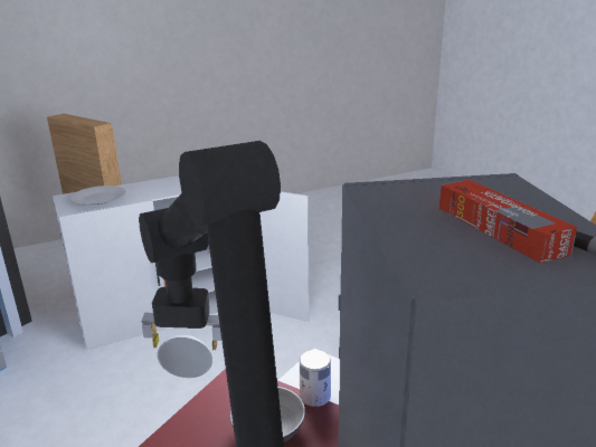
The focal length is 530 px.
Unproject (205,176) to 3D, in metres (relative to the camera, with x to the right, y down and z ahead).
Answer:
(-0.088, -0.045, 0.509)

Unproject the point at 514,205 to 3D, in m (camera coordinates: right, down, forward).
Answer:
(0.275, -0.023, 0.670)

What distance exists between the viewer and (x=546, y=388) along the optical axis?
606 millimetres

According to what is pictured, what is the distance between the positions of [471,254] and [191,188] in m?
0.333

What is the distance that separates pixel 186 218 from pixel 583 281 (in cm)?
44.8

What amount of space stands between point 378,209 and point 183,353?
0.442 metres

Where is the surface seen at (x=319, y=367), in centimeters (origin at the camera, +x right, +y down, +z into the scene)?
(4.7, 32.2, 119.9)

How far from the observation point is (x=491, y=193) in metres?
0.708

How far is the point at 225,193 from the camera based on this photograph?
518 mm

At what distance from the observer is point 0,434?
7.318 feet

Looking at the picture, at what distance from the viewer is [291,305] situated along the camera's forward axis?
9.577ft

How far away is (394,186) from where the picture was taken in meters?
0.849

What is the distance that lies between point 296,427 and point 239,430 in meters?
0.525

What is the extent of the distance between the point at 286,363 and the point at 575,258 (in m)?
2.118

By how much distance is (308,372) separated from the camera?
3.934ft

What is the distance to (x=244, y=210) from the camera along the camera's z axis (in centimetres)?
54.1

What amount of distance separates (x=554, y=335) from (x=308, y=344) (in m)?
2.223

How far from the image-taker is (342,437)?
3.357 feet
